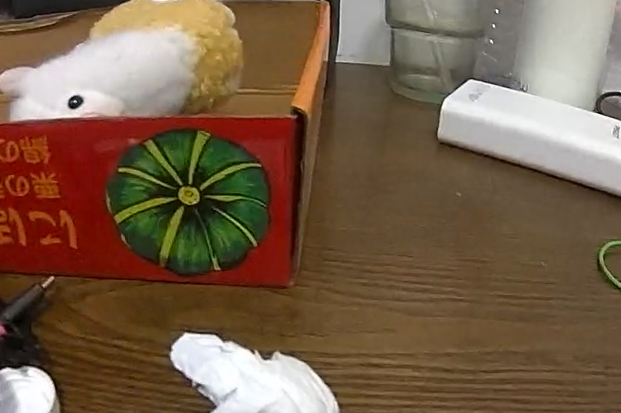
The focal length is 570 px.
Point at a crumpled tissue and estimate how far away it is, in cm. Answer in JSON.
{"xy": [258, 394], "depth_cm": 14.5}
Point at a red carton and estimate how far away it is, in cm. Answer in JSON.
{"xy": [28, 195], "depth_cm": 19.0}
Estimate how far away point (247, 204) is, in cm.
19.4
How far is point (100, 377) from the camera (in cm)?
17.8
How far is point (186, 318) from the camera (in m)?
0.20
